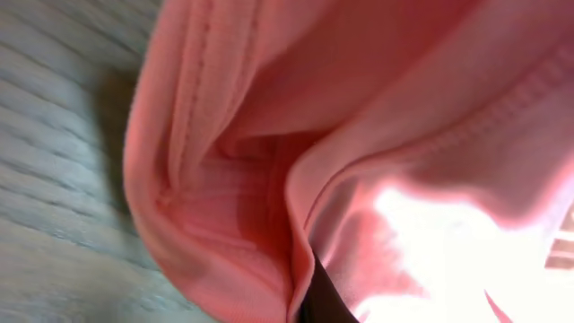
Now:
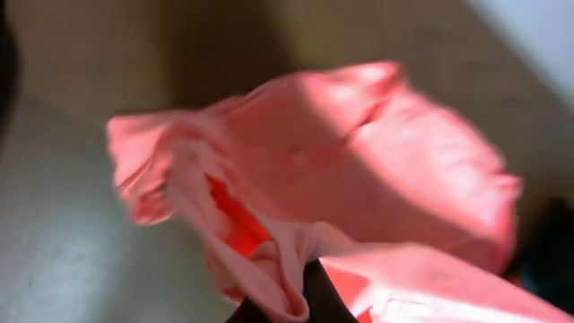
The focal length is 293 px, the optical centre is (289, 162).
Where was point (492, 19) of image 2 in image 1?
out of view
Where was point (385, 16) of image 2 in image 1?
out of view
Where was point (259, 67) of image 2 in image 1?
out of view
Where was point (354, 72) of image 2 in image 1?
out of view
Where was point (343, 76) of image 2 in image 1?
out of view
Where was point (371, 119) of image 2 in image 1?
out of view
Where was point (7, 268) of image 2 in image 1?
out of view
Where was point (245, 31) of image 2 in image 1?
out of view
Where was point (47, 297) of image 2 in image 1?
out of view
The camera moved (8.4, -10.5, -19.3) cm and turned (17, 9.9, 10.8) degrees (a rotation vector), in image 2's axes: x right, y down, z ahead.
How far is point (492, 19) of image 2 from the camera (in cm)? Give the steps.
Same point in image 1: out of view, so can't triangulate
Estimated depth ≈ 42.3 cm
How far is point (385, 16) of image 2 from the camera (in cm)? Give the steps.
Same point in image 1: out of view, so can't triangulate
Estimated depth ≈ 33.7 cm
